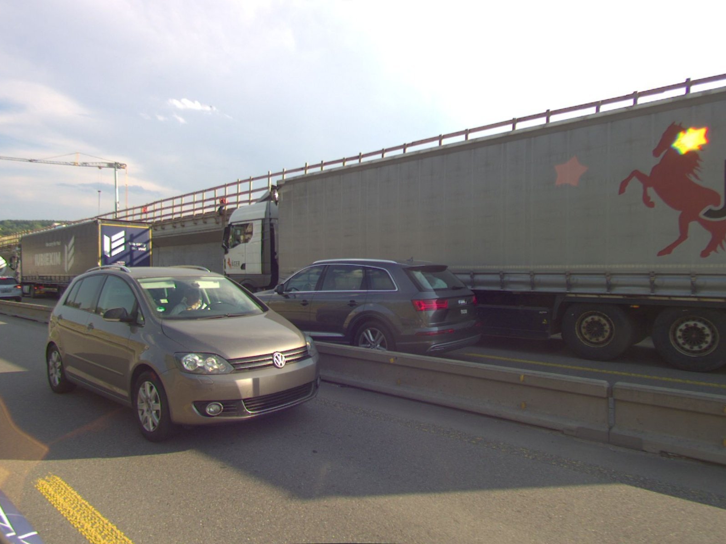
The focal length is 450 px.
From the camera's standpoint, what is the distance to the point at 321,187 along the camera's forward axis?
1147 cm

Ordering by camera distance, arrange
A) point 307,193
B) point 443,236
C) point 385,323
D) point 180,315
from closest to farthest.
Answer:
1. point 180,315
2. point 385,323
3. point 443,236
4. point 307,193

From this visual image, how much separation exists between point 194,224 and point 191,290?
76.1 feet

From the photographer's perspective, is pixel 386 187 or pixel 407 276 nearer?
pixel 407 276

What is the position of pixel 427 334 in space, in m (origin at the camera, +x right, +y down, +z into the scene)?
(0.87, 0.81, 6.08)

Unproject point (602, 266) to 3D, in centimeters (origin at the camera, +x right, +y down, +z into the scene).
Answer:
(388, -9, 745)

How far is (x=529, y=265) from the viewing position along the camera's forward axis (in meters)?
8.21

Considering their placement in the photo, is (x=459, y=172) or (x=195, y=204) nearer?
(x=459, y=172)

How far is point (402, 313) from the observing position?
6.39 metres

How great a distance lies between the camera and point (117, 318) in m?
4.77

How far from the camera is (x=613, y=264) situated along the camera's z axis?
736cm

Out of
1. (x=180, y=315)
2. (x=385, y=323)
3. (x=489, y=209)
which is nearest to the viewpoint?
(x=180, y=315)

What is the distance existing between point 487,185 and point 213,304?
5502 millimetres

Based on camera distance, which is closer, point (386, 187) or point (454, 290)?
point (454, 290)

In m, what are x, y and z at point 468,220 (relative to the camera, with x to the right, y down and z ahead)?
(2.06, -0.98, 8.91)

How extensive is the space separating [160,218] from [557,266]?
93.7 ft

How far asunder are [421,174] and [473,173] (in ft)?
3.90

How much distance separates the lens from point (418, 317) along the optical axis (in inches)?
244

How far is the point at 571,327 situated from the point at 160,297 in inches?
275

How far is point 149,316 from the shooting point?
4843 mm

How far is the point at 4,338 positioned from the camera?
421 inches

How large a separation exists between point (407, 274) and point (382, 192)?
3916 mm

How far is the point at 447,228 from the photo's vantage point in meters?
9.18
